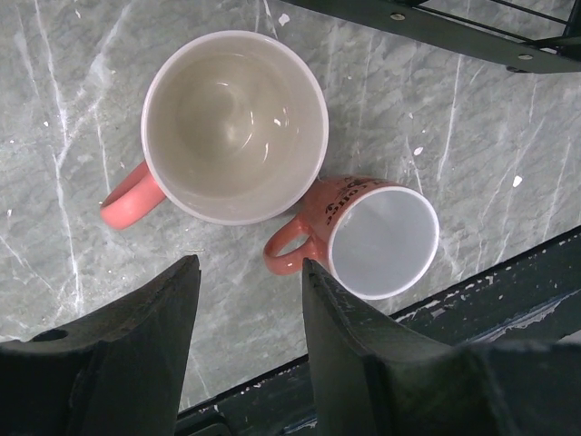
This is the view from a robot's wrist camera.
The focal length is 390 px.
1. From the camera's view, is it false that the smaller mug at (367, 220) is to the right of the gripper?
no
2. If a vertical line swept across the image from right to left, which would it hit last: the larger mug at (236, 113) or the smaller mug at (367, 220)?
the larger mug
